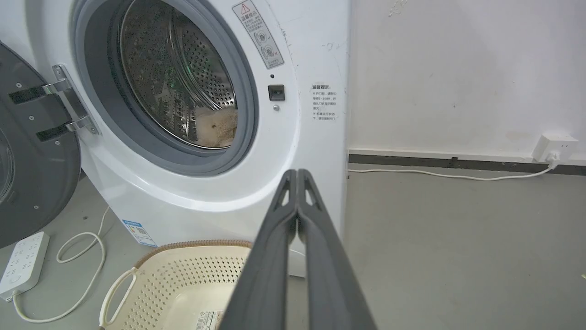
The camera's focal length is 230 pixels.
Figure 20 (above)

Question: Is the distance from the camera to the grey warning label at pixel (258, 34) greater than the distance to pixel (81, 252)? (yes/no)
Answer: No.

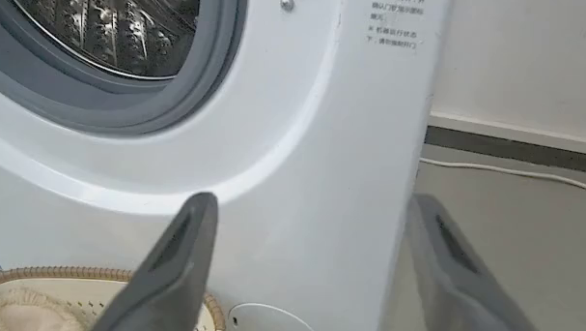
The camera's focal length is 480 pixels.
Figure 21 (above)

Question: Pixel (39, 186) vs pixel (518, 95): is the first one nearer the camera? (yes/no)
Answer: Yes.

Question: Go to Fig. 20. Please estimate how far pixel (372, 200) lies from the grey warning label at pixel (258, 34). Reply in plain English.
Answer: Around 0.664 m, point to point.

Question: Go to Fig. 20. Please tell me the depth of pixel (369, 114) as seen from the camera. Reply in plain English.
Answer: About 0.833 m from the camera.

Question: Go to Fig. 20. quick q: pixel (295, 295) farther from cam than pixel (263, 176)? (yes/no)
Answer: Yes.

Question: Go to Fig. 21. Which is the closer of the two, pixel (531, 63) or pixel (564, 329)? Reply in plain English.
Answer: The closer one is pixel (564, 329).

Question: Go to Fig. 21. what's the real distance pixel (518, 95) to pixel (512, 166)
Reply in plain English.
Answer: They're about 0.135 m apart.

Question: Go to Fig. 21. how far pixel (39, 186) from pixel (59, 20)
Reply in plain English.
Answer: That's roughly 0.180 m.

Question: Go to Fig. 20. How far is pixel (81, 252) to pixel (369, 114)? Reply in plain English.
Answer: Close to 1.111 m.

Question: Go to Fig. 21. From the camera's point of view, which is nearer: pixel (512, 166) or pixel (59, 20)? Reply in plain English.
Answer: Looks like pixel (59, 20).

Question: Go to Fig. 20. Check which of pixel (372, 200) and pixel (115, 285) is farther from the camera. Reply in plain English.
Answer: Pixel (372, 200) is further.

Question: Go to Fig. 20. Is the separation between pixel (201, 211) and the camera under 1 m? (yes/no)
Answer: Yes.

